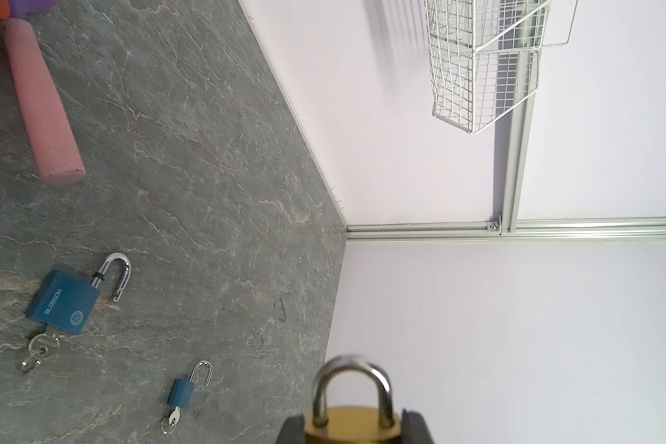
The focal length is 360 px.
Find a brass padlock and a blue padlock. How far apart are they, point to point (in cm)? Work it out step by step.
Brass padlock: at (354, 436), depth ≈ 8.1 cm
Blue padlock: at (61, 307), depth ≈ 26.0 cm
Offset in the image plane ≈ 21.0 cm
Depth offset = 26.0 − 8.1 = 17.9 cm
Distance = √(offset in the image plane² + depth offset²) = √(21.0² + 17.9²) = 27.6 cm
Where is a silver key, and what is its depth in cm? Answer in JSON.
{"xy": [171, 419], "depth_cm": 36.6}
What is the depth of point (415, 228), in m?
0.91
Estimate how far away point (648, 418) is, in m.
0.62
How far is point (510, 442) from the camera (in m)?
0.66
